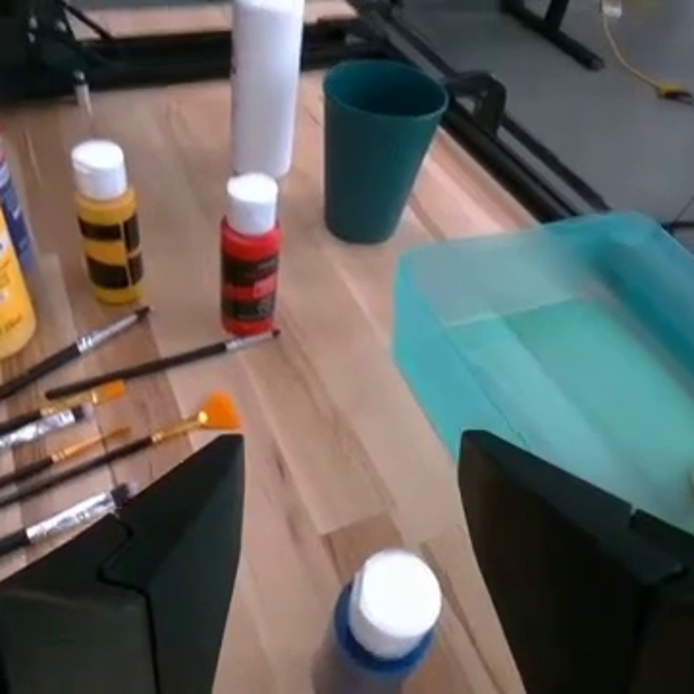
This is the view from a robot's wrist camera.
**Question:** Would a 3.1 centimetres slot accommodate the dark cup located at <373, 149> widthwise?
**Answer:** No

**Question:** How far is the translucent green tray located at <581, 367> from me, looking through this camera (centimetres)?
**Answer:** Roughly 40.0 centimetres from the viewpoint.

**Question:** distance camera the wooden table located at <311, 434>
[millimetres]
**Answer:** Roughly 346 millimetres.

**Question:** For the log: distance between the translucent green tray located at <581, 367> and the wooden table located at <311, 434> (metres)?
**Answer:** That's roughly 0.185 metres.

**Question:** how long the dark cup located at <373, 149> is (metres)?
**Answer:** I'd put the dark cup located at <373, 149> at 0.122 metres.

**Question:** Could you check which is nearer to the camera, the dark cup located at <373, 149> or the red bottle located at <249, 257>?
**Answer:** Closer: the red bottle

